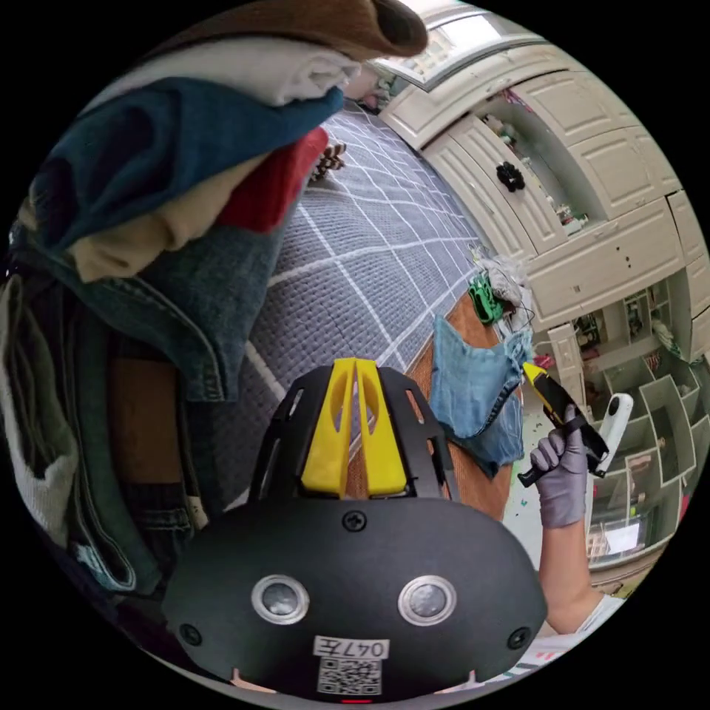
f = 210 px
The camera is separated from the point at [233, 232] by 14.8 centimeters.
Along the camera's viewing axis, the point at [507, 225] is 133.6 centimeters out.
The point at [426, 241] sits 80.5 centimeters from the camera.
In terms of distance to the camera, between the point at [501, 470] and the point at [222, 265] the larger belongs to the point at [501, 470].
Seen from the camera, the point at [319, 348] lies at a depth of 34.7 centimeters.
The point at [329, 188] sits 50.2 centimeters from the camera.
